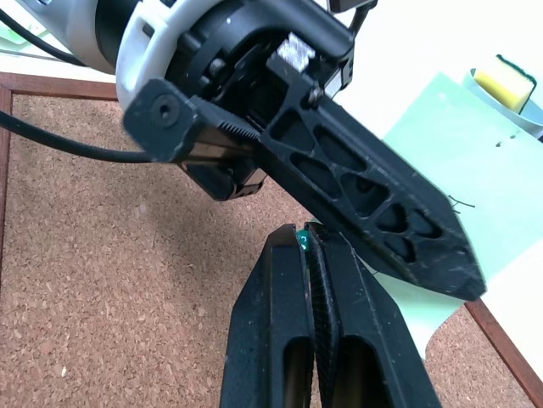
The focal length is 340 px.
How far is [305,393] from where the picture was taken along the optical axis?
59 mm

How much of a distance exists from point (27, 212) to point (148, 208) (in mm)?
56

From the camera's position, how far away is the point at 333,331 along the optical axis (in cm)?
6.1

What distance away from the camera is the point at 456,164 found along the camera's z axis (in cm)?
9.0

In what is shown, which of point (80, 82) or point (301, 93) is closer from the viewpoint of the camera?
point (301, 93)

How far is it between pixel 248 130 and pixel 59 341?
0.115 meters

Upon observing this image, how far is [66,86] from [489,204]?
0.805ft

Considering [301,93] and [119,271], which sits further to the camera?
[119,271]

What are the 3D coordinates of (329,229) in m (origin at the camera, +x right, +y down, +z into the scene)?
(0.016, 0.007, 0.090)

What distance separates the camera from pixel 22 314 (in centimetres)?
13.2

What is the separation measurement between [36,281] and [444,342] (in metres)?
0.223

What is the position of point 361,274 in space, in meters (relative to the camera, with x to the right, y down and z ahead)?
(0.019, 0.014, 0.070)

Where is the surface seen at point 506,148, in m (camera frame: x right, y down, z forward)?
(0.063, -0.015, 0.088)

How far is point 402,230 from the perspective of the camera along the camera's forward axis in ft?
0.290

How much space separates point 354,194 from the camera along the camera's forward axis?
89mm

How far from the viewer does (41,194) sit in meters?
0.167

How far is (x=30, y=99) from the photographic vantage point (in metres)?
0.203

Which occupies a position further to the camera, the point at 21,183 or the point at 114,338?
the point at 21,183

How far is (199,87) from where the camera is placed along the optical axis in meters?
0.093

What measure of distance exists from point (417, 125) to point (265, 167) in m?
0.045

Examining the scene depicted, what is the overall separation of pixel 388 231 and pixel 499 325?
0.205 m

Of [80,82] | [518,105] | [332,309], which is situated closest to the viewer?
[332,309]

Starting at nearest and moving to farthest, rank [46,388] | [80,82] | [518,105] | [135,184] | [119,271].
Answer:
[46,388], [119,271], [135,184], [80,82], [518,105]
